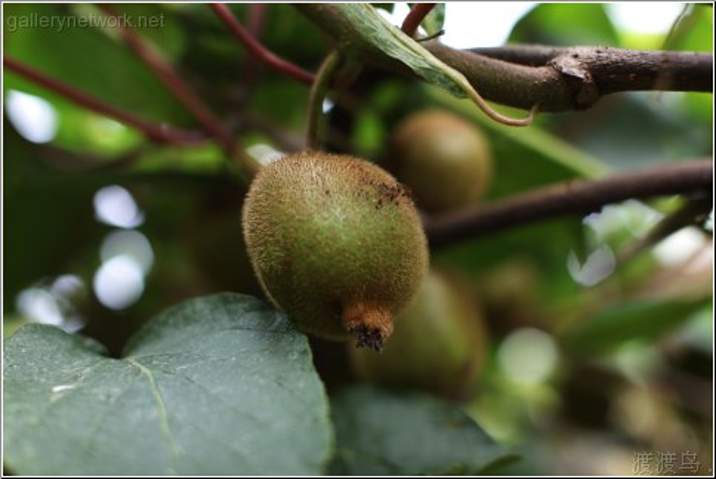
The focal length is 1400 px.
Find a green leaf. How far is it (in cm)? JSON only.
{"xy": [627, 324], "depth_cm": 51.3}
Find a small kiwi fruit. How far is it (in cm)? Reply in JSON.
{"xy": [335, 244], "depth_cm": 31.8}
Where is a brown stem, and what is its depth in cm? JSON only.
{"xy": [539, 68], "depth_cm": 32.9}
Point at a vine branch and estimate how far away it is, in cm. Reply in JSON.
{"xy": [568, 201], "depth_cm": 39.7}
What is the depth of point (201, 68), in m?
0.503
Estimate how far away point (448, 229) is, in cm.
43.6
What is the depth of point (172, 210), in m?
0.531
